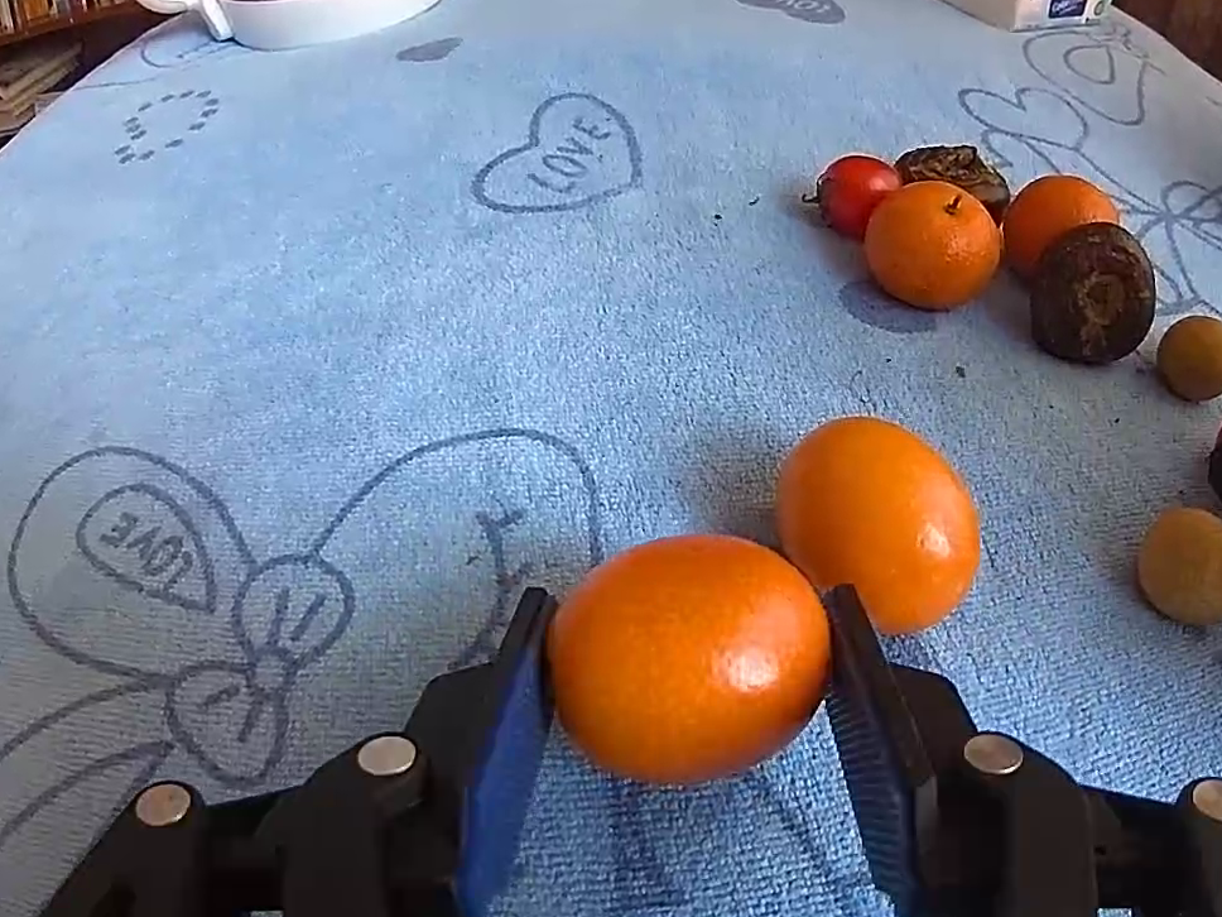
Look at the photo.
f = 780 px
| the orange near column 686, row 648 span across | 1.6 in. |
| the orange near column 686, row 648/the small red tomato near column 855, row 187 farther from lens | The small red tomato. |
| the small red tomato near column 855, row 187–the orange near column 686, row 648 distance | 7.0 in. |
